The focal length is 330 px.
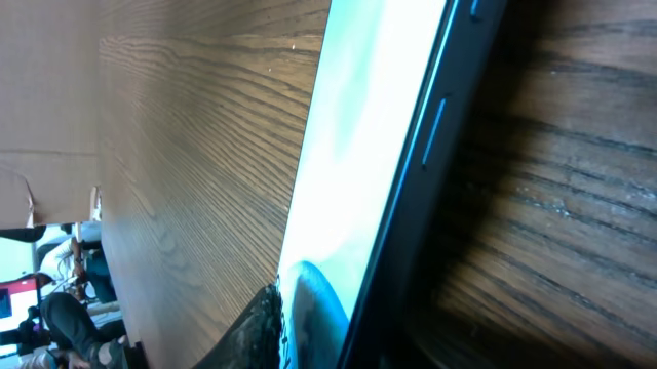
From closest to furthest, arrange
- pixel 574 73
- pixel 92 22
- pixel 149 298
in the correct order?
pixel 574 73
pixel 149 298
pixel 92 22

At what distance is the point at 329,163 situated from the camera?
0.09 m

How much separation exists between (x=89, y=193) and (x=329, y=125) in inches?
30.67

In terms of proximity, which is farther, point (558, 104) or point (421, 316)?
point (421, 316)

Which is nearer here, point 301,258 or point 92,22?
point 301,258

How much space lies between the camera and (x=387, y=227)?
0.230 feet

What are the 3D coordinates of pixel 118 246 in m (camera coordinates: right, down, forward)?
(-0.338, 0.104, 0.539)

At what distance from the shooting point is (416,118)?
65 millimetres

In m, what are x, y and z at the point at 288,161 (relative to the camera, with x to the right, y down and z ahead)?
(-0.016, -0.009, 0.141)

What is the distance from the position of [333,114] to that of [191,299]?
22.0cm

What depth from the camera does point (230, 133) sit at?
185 mm

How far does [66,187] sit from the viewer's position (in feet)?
2.19

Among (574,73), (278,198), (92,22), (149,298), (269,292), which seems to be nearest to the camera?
(574,73)

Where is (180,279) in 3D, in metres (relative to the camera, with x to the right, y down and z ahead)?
(-0.121, 0.080, 0.276)

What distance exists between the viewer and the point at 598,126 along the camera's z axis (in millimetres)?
61

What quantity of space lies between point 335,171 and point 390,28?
0.04 meters

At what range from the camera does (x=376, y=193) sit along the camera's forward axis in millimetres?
73

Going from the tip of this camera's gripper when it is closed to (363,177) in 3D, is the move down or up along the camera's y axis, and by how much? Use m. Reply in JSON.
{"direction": "up", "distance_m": 0.036}

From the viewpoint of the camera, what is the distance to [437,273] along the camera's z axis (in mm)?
88

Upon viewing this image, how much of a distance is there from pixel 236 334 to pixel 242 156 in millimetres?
120

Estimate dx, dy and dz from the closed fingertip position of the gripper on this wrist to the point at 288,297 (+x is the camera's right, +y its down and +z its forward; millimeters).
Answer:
(-11, 0, 6)

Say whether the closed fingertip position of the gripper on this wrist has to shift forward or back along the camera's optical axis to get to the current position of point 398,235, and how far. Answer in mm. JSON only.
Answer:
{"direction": "back", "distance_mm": 23}

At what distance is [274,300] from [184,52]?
219 mm

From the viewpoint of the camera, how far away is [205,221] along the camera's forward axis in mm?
222

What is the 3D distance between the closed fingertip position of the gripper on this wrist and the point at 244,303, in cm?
10.2

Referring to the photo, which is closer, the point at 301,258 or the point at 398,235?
the point at 398,235

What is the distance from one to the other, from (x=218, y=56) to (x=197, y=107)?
4.5 centimetres
